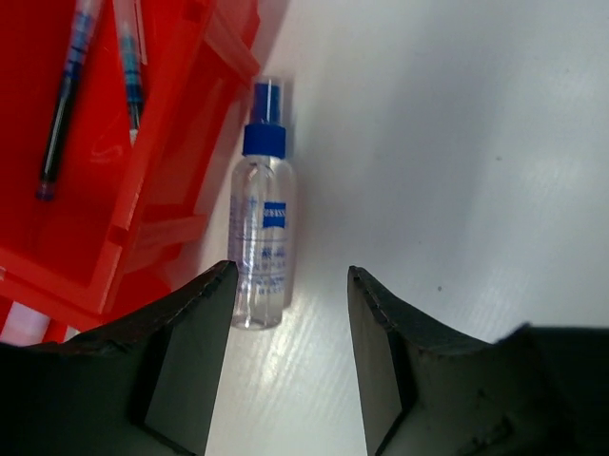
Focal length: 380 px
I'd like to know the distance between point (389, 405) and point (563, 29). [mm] 210 mm
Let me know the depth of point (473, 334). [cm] 20.6 cm
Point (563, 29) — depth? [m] 0.186 m
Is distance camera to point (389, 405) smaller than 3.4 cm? Nope
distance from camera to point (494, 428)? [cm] 4.1 cm
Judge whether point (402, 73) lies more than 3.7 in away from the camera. Yep
